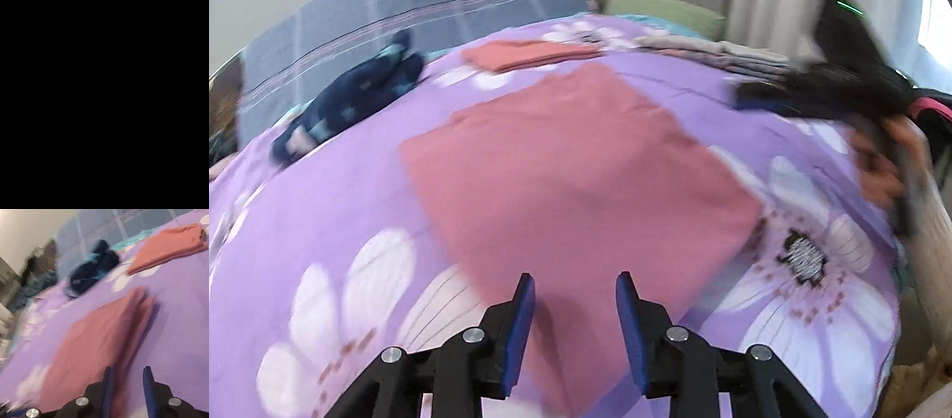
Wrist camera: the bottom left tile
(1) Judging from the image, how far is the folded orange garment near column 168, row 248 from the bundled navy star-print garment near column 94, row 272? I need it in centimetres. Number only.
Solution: 26.4
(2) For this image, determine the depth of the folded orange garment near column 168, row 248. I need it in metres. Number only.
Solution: 0.330
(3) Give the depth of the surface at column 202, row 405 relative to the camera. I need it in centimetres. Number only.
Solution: 10.3
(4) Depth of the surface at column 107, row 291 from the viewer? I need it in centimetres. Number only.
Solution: 39.5
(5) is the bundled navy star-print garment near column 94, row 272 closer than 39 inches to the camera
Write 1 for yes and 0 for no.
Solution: 1
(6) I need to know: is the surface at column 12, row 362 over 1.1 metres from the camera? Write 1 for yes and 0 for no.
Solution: 0
